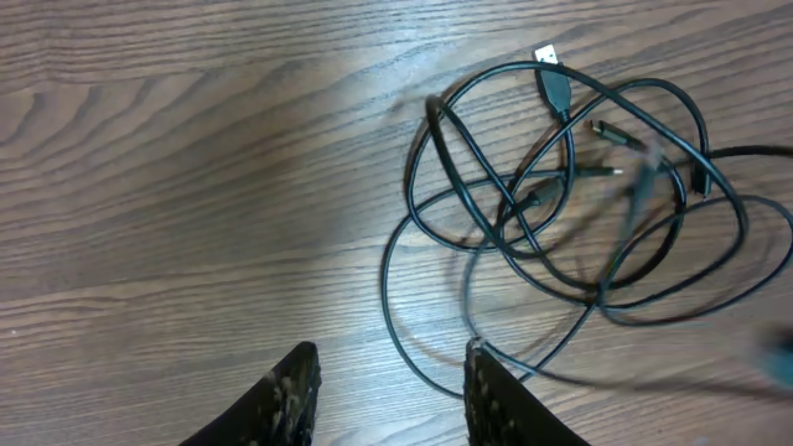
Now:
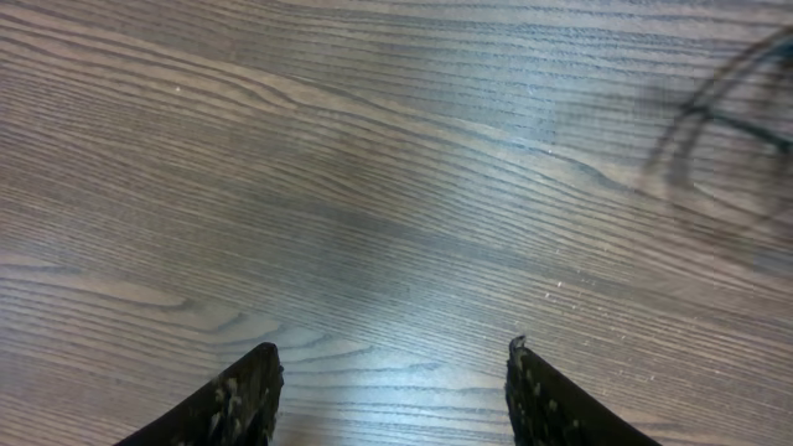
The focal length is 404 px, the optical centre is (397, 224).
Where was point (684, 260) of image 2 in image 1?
[503, 277]
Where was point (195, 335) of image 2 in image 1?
out of view
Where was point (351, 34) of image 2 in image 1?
[136, 230]
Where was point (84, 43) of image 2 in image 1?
out of view
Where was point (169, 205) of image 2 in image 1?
[64, 417]
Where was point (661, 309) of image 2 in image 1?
[504, 318]
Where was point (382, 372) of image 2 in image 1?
out of view
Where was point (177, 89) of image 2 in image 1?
[14, 332]
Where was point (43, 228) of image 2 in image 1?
out of view
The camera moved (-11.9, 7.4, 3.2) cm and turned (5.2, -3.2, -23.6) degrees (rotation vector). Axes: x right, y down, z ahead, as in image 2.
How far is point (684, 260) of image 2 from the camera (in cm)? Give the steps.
Same point in image 1: (503, 277)
Lens distortion: small
With the camera's turn undone = (503, 277) rotated by (-5.2, 3.2, 23.6) degrees = (490, 359)
Parallax in x = 490 − 684 = -194 px
Pixels from centre = 490 − 397 = 93 px
Depth = (focal length × move right − pixels from centre × move ahead) / parallax = (404 × (-11.9) − 93 × 3.2) / (-194) = (-4807.6 − 297.6) / (-194) = -5105.2 / (-194) = 26.3 cm
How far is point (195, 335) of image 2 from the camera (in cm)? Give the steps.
Same point in image 1: out of view, so can't triangulate
Depth by eye ≈ 28.9 cm
